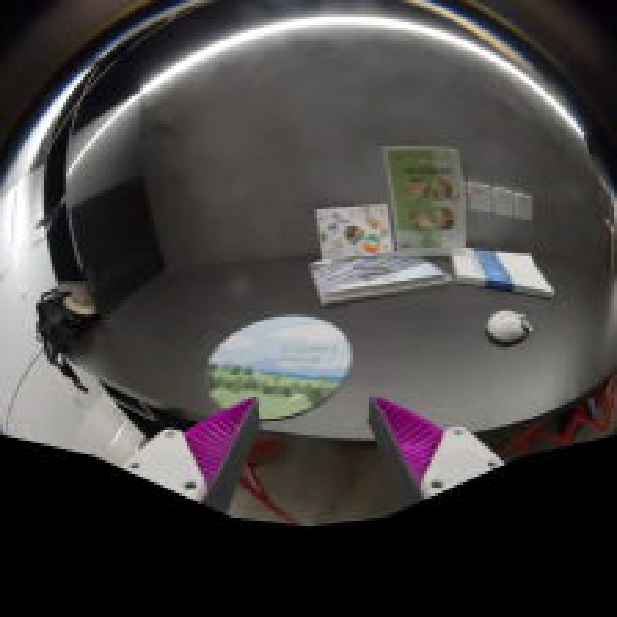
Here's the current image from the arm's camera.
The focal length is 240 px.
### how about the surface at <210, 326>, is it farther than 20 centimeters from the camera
yep

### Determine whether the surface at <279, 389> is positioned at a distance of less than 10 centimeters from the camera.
nope

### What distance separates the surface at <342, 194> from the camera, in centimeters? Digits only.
65.9

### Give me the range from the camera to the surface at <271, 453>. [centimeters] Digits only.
120.3

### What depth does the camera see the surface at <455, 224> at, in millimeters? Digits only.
555

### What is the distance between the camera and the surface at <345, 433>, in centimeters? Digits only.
23.1

